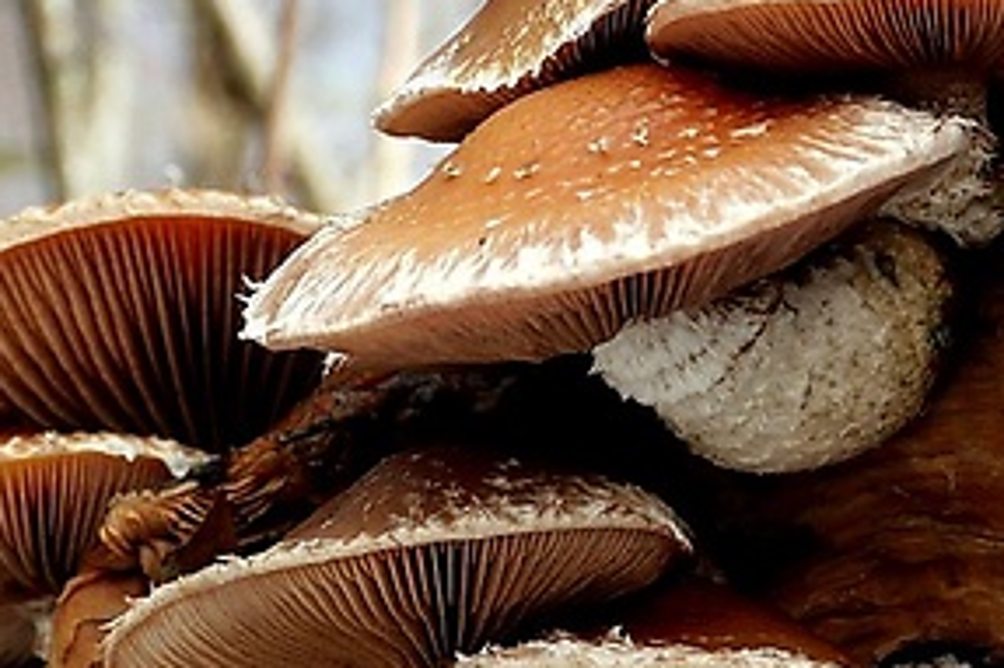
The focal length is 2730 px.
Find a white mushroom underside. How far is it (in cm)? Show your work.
Position in the image: (795, 358)
Edges: (620, 393), (946, 306)
Size in pixels = sqrt((946 - 620)**2 + (393 - 306)**2) = 337 px
True size ~ 4.7 cm
Distance = focal length * true size / size in pixels = 2730 * 4.7 / 337 = 38.1 cm
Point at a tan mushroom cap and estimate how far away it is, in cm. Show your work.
Position in the image: (592, 215)
Edges: (250, 320), (949, 124)
Size in pixels = sqrt((949 - 250)**2 + (320 - 124)**2) = 726 px
True size ~ 9.5 cm
Distance = focal length * true size / size in pixels = 2730 * 9.5 / 726 = 35.7 cm
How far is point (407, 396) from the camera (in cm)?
41.7
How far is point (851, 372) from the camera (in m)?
0.380
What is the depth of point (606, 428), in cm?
41.1
